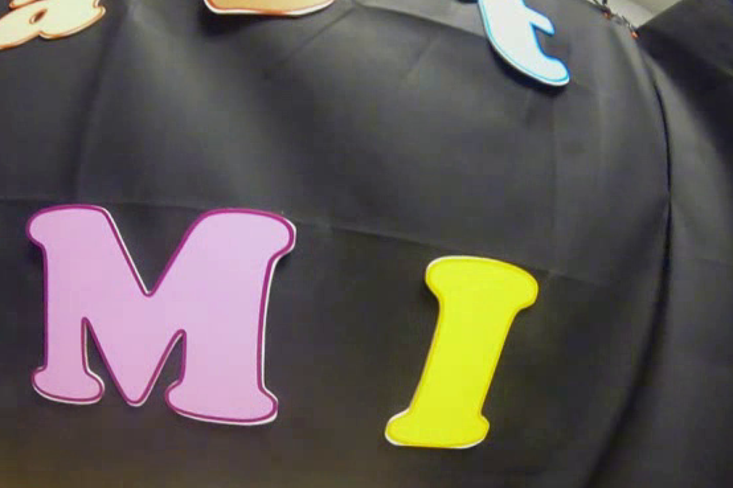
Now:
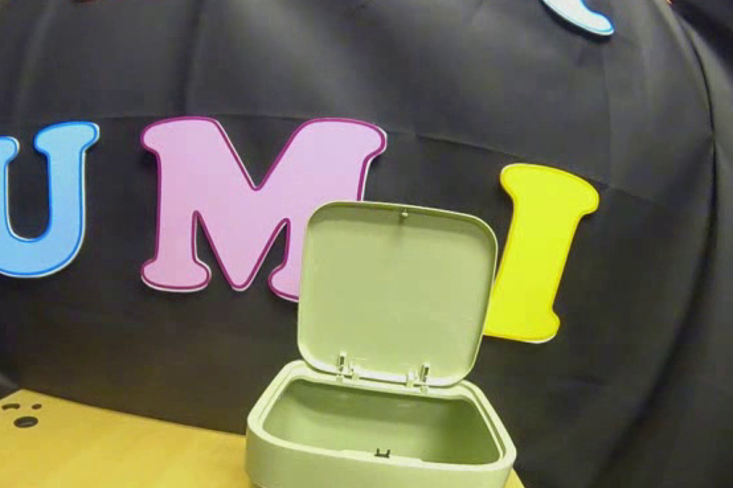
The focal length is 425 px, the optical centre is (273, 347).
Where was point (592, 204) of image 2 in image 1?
[529, 296]
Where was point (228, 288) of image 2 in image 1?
[123, 403]
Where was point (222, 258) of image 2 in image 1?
[115, 370]
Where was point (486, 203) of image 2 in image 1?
[408, 304]
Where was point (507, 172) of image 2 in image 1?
[434, 268]
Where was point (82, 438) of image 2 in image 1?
out of view
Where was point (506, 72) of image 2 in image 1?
[443, 143]
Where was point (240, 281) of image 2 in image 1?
[135, 395]
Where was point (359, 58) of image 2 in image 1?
[271, 132]
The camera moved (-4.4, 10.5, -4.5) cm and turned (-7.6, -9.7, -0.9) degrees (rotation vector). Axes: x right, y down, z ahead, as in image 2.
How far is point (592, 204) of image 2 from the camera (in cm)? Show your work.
Same point in image 1: (529, 296)
Lens distortion: too large to triangulate
Depth by eye ≈ 45.2 cm
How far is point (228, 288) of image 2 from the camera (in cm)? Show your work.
Same point in image 1: (123, 403)
Lens distortion: too large to triangulate
Depth by eye ≈ 63.6 cm
